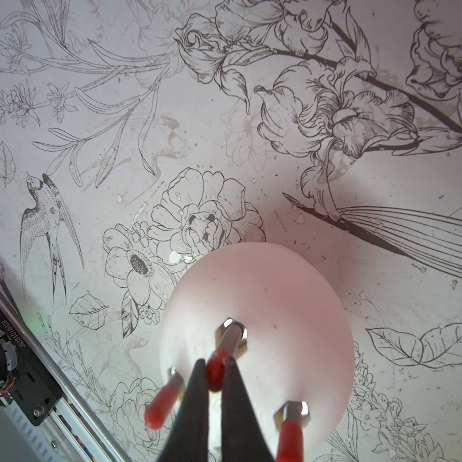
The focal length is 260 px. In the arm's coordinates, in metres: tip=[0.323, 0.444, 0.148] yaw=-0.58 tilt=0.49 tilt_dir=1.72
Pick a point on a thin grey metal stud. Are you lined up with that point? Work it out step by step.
Thin grey metal stud: pixel (231, 338)
Where the gripper would land: (215, 374)
Gap right in the image ≈ 0.001 m
Gap up in the image ≈ 0.003 m
Image right, in the arm's axes = (cos(yaw), sin(yaw)) = (cos(-0.58), sin(-0.58)) = (0.836, -0.548)
Image up, in the arm's axes = (-sin(yaw), cos(yaw)) = (0.548, 0.836)
Move = gap right × image right + gap up × image up = 0.001 × (0.836, -0.548) + 0.003 × (0.548, 0.836) = (0.002, 0.002) m
Goal = tip + move = (0.323, 0.444) + (0.002, 0.002) = (0.325, 0.446) m
Length of the move = √(0.002² + 0.002²) = 0.003 m
Lined up (within 0.02 m)? 0.003 < 0.02, so yes
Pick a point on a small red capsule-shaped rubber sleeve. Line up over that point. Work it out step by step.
Small red capsule-shaped rubber sleeve: pixel (214, 362)
Where the gripper would land: (215, 374)
Gap right in the image ≈ -0.001 m
Gap up in the image ≈ 0.004 m
Image right, in the arm's axes = (cos(yaw), sin(yaw)) = (cos(-0.58), sin(-0.58)) = (0.836, -0.548)
Image up, in the arm's axes = (-sin(yaw), cos(yaw)) = (0.548, 0.836)
Move = gap right × image right + gap up × image up = -0.001 × (0.836, -0.548) + 0.004 × (0.548, 0.836) = (0.001, 0.004) m
Goal = tip + move = (0.323, 0.444) + (0.001, 0.004) = (0.324, 0.448) m
Length of the move = √(0.001² + 0.004²) = 0.004 m
Lined up already (within 0.02 m)? 0.004 < 0.02, so yes
